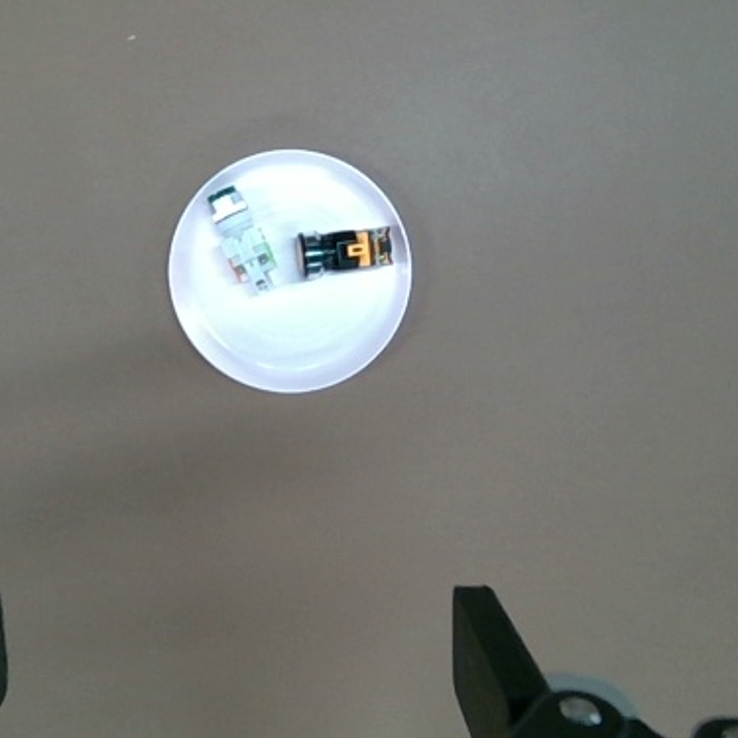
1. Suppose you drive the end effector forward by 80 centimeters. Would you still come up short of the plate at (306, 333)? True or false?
false
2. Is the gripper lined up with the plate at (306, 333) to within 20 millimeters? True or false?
false
